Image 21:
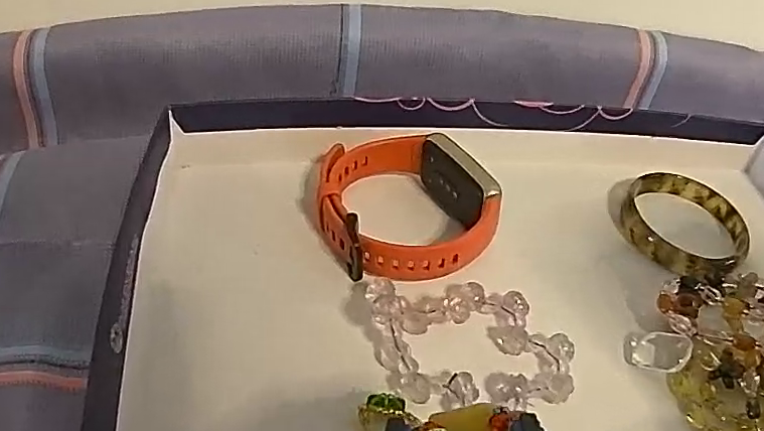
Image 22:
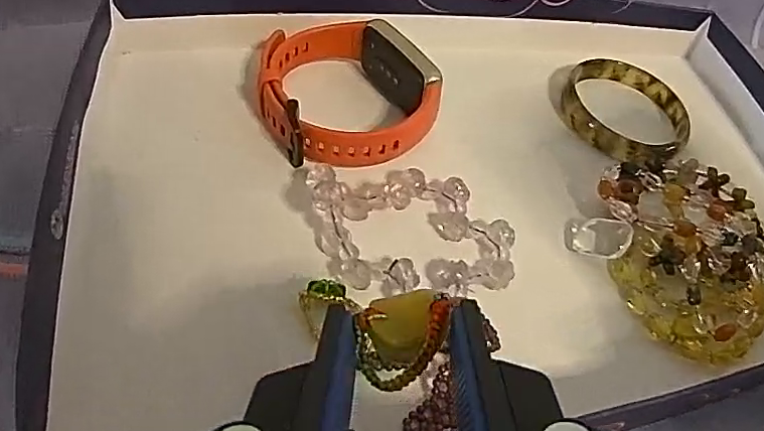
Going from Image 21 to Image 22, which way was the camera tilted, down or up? down
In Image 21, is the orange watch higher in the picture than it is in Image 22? no
